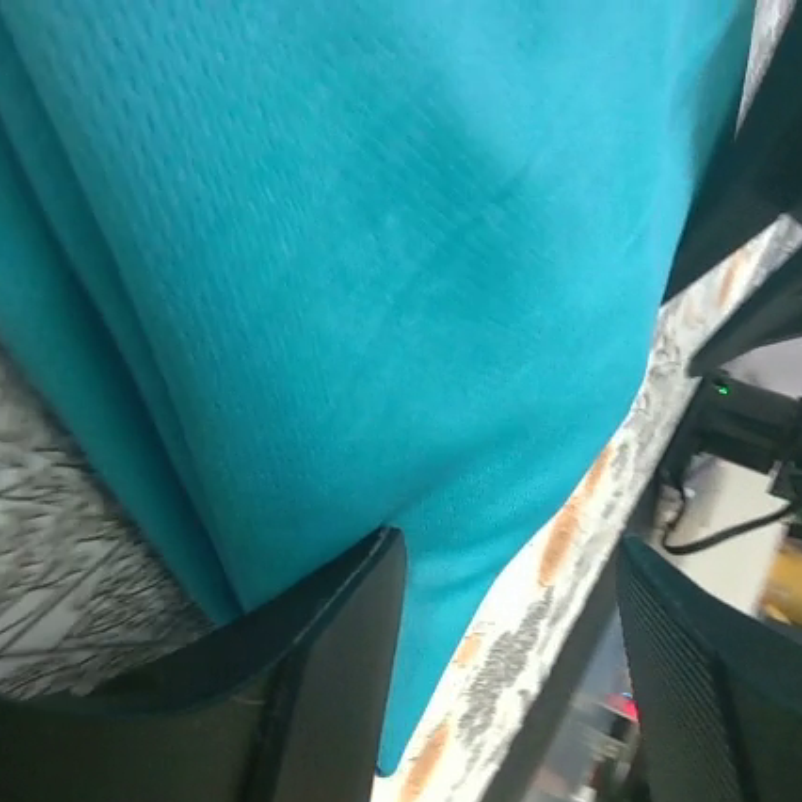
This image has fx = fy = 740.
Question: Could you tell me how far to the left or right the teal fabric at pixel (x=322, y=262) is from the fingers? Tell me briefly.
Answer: From here, 2.0cm left.

